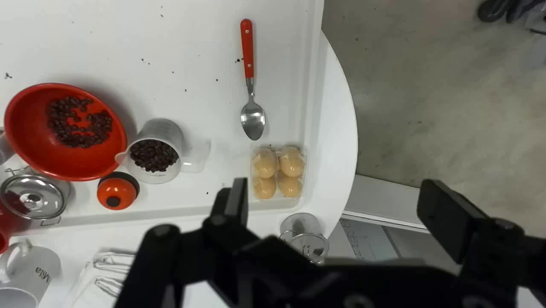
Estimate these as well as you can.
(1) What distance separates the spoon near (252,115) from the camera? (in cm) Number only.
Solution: 53.6
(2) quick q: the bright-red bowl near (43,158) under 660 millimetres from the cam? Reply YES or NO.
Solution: YES.
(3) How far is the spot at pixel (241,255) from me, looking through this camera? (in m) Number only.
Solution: 0.093
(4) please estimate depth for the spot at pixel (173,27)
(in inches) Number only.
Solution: 18.0
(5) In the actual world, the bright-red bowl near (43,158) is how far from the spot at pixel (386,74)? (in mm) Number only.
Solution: 1318
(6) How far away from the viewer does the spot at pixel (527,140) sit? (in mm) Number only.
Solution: 1710
